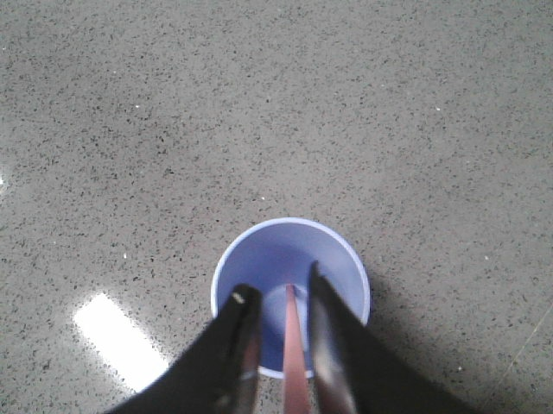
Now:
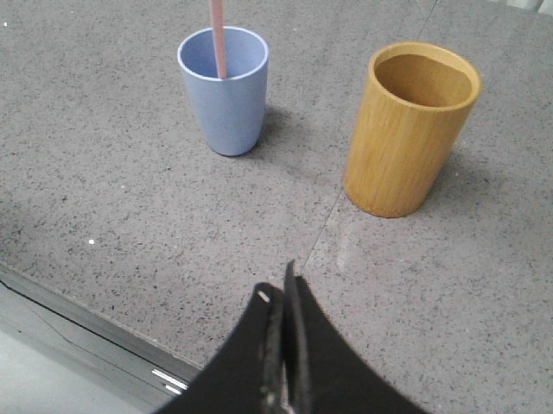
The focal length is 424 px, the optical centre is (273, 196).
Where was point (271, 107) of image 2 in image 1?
hidden
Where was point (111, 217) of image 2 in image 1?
out of view
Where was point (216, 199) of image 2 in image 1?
out of view
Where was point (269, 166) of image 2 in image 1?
hidden
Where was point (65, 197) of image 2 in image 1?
[46, 365]
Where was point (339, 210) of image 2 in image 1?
out of view
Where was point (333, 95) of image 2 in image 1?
[463, 268]
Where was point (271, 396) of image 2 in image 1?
on the gripper
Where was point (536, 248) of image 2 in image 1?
out of view
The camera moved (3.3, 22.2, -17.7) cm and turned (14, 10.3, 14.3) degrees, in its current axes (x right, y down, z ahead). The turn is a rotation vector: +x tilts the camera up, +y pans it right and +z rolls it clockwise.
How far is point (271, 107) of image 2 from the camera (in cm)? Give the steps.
Match in image 1: hidden, so can't triangulate
Depth by eye ≈ 48.6 cm
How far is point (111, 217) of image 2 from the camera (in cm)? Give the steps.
Match in image 1: out of view, so can't triangulate
Depth by eye ≈ 39.0 cm
